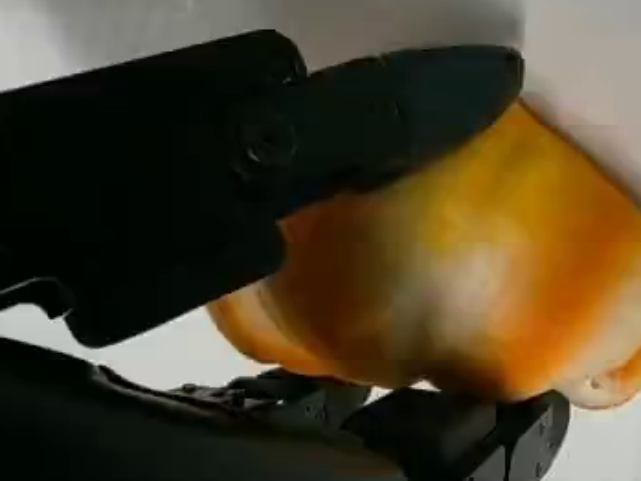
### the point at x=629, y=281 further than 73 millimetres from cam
yep

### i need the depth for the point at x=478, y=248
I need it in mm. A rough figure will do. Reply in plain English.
Approximately 111 millimetres.

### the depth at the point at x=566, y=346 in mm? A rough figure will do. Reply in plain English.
119 millimetres, roughly.

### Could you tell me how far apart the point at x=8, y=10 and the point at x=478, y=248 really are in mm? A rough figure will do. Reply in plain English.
144 millimetres

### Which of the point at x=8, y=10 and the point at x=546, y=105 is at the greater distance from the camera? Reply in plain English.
Probably the point at x=8, y=10.

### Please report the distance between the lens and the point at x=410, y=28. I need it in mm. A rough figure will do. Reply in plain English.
Approximately 142 millimetres.

